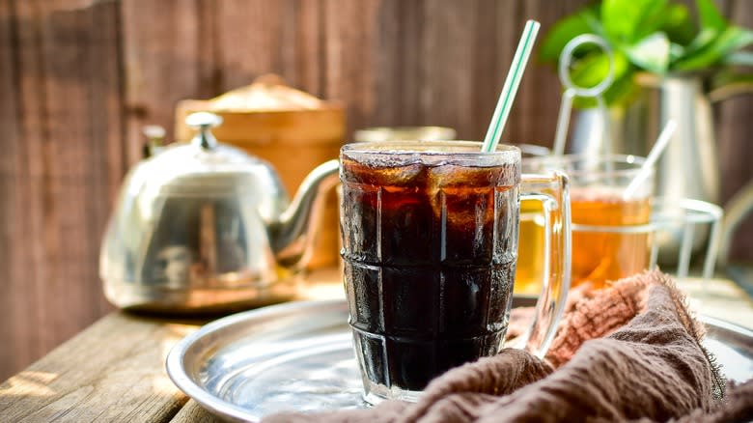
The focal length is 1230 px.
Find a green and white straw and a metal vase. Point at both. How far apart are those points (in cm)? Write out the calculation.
Green and white straw: pixel (511, 87), depth ≈ 68.2 cm
Metal vase: pixel (680, 153), depth ≈ 105.5 cm
Difference in the image plane ≈ 18.7 cm
Depth difference = 105.5 - 68.2 = 37.3 cm
Total distance = √(difference in the image plane² + depth difference²) = √(18.7² + 37.3²) = 41.7 cm
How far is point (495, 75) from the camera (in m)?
1.187
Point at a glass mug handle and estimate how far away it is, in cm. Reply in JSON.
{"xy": [552, 257], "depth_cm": 72.5}
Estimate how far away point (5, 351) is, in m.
1.276
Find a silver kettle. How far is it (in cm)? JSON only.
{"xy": [209, 228], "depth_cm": 86.5}
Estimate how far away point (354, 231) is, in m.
0.682
